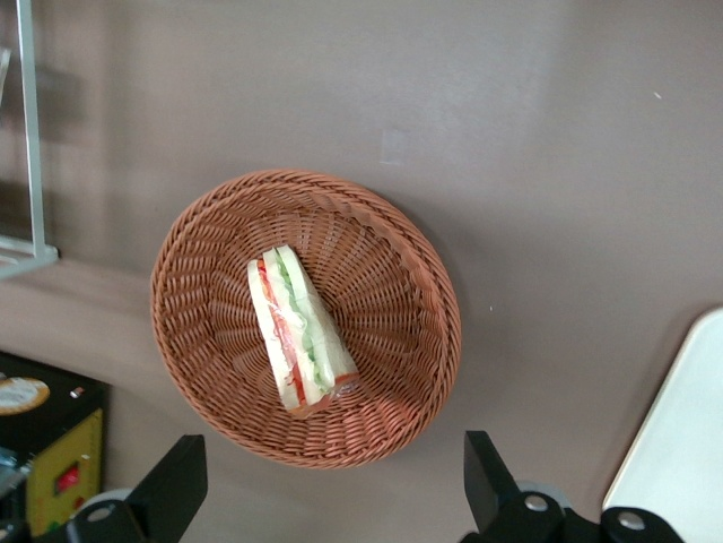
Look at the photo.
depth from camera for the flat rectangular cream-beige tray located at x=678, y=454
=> 43.0 cm.
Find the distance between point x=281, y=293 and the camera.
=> That's 38.3 cm.
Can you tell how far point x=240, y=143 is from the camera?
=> Around 42.1 cm.
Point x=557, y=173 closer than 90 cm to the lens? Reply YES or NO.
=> YES
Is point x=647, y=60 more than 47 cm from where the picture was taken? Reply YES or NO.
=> NO
